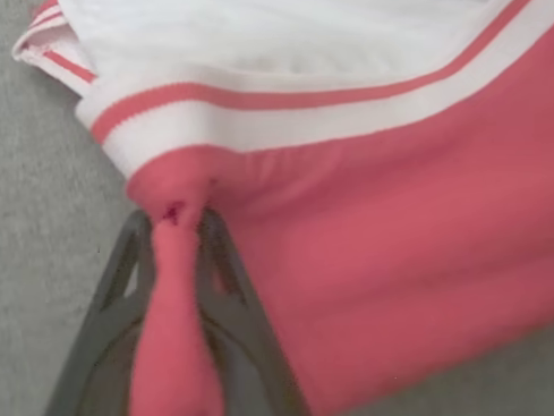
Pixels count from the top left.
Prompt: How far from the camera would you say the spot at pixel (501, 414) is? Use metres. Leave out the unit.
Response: 0.143

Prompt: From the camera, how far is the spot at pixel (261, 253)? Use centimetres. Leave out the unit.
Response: 12.8

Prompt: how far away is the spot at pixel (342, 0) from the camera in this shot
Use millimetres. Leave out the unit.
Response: 175

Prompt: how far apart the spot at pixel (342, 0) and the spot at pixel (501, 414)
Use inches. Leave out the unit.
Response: 4.8

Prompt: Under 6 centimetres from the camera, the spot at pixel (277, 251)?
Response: no

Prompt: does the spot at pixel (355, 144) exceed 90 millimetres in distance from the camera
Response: yes

